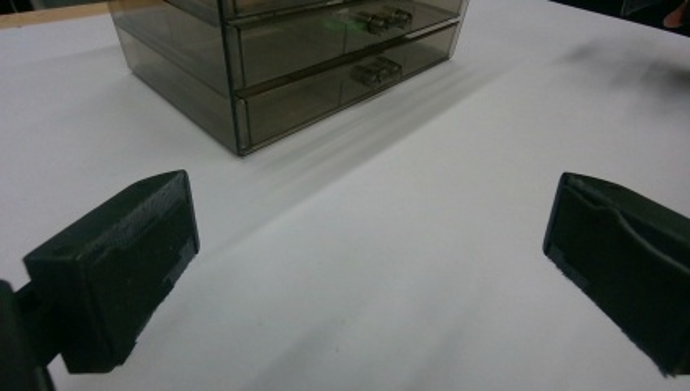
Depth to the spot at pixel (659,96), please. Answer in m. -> roughly 0.314 metres
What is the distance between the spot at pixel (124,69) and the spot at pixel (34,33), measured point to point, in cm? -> roughly 10.1 centimetres
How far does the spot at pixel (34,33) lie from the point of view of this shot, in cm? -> roughly 28.5 centimetres
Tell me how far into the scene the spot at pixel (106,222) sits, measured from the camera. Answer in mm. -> roughly 60 millimetres
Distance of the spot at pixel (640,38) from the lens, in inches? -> roughly 17.2 inches
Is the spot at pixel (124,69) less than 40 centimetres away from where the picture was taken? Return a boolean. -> true
